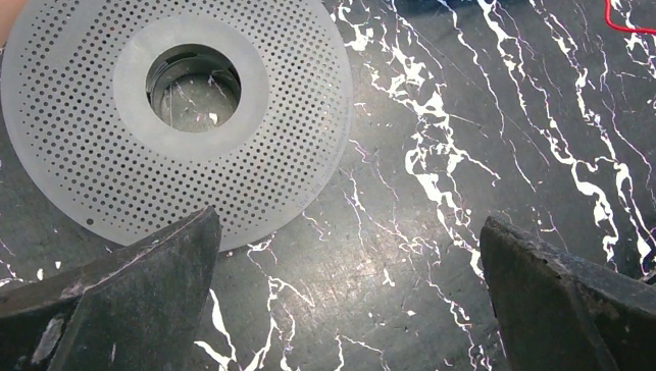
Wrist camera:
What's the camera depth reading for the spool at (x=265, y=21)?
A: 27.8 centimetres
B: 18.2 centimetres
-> A: 27.8 centimetres
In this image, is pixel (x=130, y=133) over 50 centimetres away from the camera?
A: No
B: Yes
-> A: No
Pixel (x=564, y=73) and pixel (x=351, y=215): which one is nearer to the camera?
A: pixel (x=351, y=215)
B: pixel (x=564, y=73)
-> A: pixel (x=351, y=215)
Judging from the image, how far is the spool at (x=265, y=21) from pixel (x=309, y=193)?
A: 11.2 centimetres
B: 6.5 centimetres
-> A: 11.2 centimetres
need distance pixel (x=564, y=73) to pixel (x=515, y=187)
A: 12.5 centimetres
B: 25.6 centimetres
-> A: 12.5 centimetres
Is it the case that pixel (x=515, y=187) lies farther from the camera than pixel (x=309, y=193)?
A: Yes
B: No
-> A: Yes
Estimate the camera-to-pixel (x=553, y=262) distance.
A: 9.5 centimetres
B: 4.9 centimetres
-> A: 9.5 centimetres
